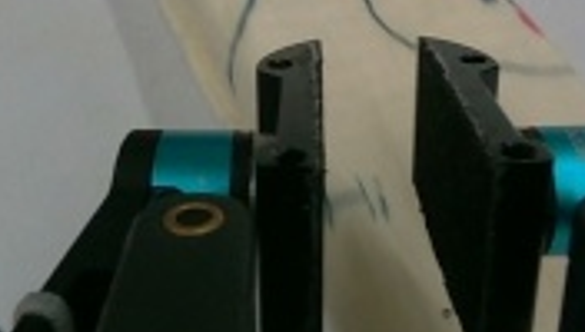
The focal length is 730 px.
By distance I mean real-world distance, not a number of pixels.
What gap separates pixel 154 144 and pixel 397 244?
0.074m

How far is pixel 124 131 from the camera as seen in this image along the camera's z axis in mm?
182

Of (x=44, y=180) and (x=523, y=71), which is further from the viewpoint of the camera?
(x=44, y=180)

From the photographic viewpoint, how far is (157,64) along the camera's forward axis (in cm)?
18.8

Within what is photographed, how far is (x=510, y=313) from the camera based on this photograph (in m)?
0.078

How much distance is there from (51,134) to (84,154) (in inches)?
0.49

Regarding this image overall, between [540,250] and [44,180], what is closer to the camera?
[540,250]

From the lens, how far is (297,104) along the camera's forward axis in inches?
3.25

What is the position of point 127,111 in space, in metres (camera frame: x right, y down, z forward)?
(-0.042, -0.014, 0.184)

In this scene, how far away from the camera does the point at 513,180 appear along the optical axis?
7.2cm

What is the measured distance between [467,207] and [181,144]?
1.27 inches

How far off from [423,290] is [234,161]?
68mm

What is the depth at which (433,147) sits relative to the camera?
0.308 ft

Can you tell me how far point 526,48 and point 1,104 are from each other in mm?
137

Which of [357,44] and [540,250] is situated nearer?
[540,250]

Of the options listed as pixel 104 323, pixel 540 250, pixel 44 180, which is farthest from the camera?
pixel 44 180

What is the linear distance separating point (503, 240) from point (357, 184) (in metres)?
0.077

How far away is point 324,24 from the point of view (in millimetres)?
164

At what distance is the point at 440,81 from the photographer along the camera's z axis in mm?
91

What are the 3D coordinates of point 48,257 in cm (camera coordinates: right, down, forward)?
(-5.7, 2.1, 17.3)

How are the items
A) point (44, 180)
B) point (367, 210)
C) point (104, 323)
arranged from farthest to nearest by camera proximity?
point (44, 180), point (367, 210), point (104, 323)

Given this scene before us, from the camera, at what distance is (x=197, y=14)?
0.182 meters

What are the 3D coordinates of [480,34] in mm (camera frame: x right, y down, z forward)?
(43, -30, 162)
